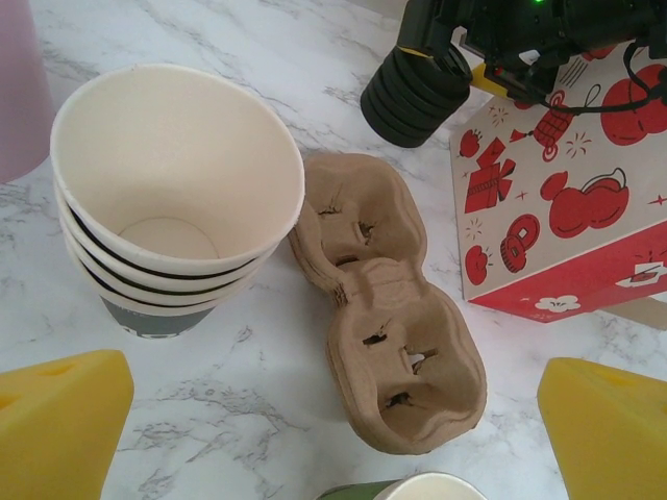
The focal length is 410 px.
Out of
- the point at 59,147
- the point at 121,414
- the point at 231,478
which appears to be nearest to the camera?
the point at 121,414

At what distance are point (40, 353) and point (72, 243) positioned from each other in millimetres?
130

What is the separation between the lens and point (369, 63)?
48.3 centimetres

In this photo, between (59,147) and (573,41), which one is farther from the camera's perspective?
(573,41)

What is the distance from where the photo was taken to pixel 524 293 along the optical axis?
35.2cm

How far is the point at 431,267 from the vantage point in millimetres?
389

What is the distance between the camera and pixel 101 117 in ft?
0.485

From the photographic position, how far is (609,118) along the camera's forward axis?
29.5cm

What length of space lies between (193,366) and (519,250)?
0.271 meters

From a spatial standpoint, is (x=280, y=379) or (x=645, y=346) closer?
(x=280, y=379)

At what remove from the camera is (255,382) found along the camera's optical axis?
279 mm

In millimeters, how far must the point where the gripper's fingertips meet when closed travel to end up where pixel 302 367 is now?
211

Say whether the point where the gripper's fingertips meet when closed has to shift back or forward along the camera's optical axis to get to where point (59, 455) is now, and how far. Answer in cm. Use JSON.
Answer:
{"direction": "back", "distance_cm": 2.3}

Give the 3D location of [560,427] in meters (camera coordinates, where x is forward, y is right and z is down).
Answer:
(0.086, 0.049, 0.038)

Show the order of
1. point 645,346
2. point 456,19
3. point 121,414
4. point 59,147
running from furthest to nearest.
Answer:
point 645,346
point 456,19
point 59,147
point 121,414

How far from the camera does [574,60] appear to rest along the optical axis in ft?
1.104

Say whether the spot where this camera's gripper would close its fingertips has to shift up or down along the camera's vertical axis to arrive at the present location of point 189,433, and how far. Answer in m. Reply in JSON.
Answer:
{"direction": "down", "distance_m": 0.085}

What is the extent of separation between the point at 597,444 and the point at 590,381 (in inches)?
0.43

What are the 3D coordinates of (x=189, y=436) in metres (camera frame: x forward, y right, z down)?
(0.249, -0.088, 0.116)

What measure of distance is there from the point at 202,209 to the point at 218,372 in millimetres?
114

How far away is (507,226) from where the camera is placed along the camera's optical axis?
0.362 m

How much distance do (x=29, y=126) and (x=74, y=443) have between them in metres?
0.247

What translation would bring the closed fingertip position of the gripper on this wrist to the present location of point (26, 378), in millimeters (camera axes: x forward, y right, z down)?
(-20, -58, -5)

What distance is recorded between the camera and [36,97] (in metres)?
0.245

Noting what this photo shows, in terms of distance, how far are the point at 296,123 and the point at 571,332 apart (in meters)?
0.362

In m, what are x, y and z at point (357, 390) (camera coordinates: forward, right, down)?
(0.241, 0.015, 0.084)
